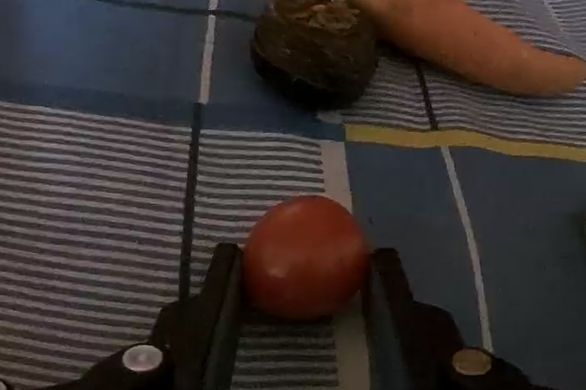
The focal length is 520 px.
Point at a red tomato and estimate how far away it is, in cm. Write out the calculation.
Pixel: (308, 255)
Edge pixels: (244, 257), (368, 257)
Span in the image = 368 − 244 = 124 px
Real span ≈ 2.8 cm
Distance = focal length × real span / span in the image = 520 × 2.8 / 124 = 11.7 cm
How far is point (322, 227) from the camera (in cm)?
11.4
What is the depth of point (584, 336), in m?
0.130
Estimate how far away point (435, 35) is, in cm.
17.3
